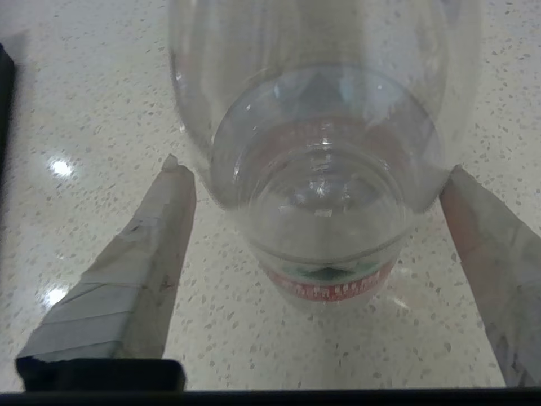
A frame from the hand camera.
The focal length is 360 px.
Work out how far the point at [371, 331] is from the camera's viewpoint. Roughly is fine. 176 mm
Work out how far the point at [274, 338] is from the camera's viewpoint. Roughly is fine. 181 mm
Work out how far the point at [121, 214] is from the camera's viewpoint. Roughly is fine. 223 mm
Work out how far the point at [69, 199] is from the camera's viewpoint. Roughly is fine. 232 mm
